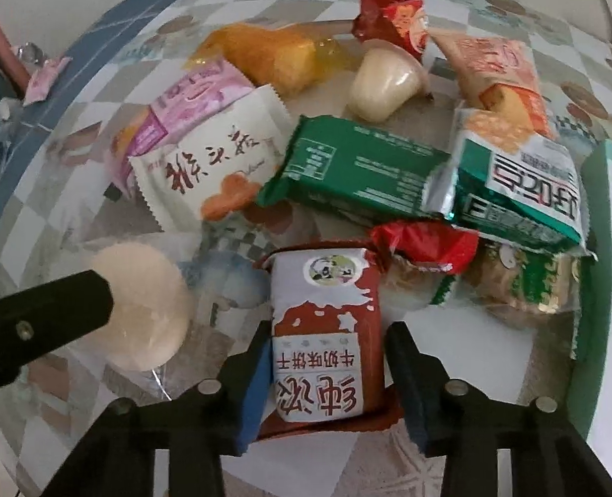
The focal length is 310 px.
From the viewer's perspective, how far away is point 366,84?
146mm

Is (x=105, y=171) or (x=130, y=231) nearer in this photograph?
(x=130, y=231)

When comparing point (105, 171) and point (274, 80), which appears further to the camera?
point (105, 171)

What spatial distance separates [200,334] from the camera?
0.136 meters

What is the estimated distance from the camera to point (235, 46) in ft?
0.521

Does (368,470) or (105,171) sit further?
(105,171)

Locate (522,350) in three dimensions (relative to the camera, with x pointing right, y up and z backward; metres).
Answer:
(0.097, -0.047, -0.109)

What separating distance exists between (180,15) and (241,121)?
28.6 centimetres

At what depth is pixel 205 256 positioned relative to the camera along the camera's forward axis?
5.88 inches

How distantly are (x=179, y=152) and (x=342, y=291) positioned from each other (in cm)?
10.4

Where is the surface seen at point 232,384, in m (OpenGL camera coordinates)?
(-0.022, -0.039, -0.081)

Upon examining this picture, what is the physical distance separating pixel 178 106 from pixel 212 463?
16.3 centimetres

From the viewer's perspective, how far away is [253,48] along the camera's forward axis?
152 mm

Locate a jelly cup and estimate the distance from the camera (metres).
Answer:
(385,86), 0.143 metres

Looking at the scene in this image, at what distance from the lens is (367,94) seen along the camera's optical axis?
0.483ft

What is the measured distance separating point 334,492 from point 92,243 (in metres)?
0.195

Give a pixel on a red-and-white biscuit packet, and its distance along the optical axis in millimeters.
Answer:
(324, 310), 106 millimeters

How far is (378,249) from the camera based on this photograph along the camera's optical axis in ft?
0.381

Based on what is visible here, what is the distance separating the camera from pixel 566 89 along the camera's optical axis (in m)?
0.160
